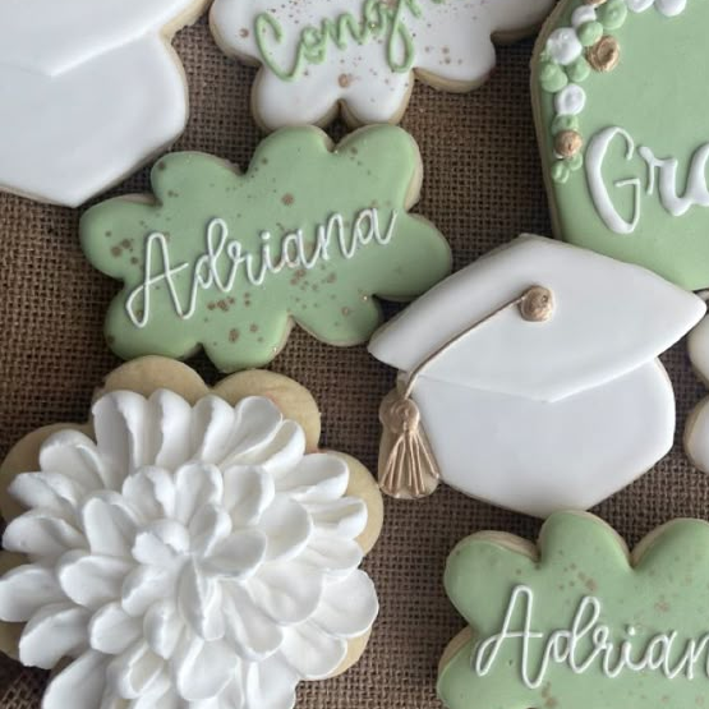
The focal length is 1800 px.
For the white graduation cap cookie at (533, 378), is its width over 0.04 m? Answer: Yes.
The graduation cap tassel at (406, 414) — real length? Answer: The span of the graduation cap tassel at (406, 414) along its longest direction is 0.064 m.
